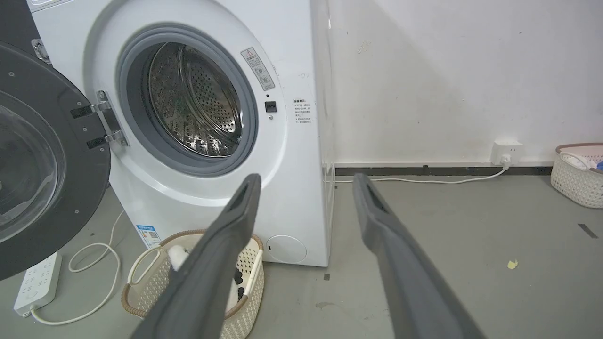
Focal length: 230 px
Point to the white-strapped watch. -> The camera can't see the white-strapped watch from here.
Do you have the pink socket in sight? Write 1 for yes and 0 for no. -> 0
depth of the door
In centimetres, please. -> ~45 centimetres
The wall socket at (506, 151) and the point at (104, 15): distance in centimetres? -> ~129 centimetres
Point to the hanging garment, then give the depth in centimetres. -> The camera can't see the hanging garment from here.
